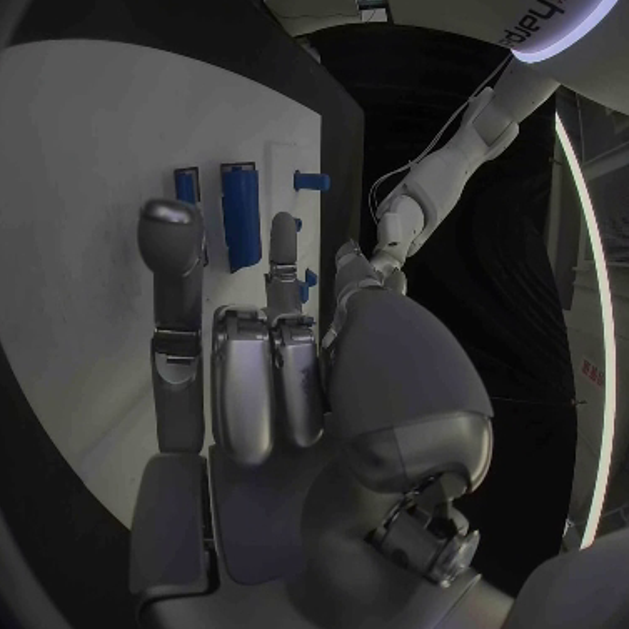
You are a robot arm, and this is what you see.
<question>Hey, which is nearer the camera, pixel column 129, row 286 or pixel column 396, row 149? Answer in JSON.</question>
<answer>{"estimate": "pixel column 129, row 286"}</answer>
<question>Of pixel column 499, row 292 and pixel column 406, row 149, which is a longer way from the camera? Answer in JSON.</question>
<answer>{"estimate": "pixel column 406, row 149"}</answer>
<question>So how far is pixel column 406, row 149 from pixel column 499, row 292 in inches? Answer in JSON.</question>
<answer>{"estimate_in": 32.4}</answer>
